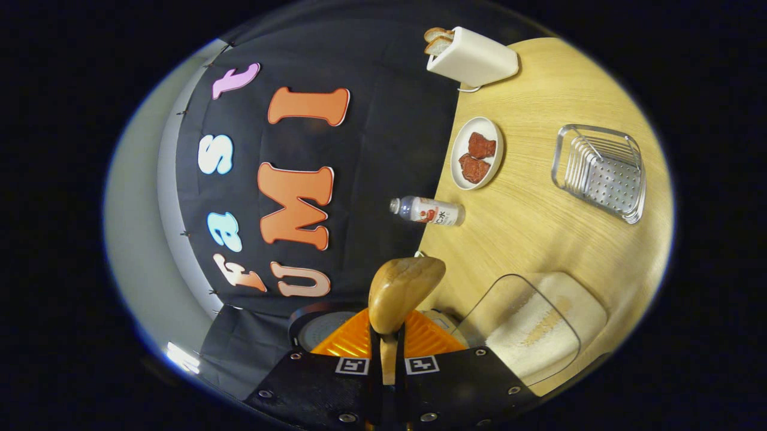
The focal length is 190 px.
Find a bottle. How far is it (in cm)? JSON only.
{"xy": [428, 211], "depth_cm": 42.9}
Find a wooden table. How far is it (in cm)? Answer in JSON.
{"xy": [539, 239], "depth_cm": 22.1}
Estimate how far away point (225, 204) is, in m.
0.623
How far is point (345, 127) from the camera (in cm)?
54.7
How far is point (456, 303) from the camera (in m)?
0.425
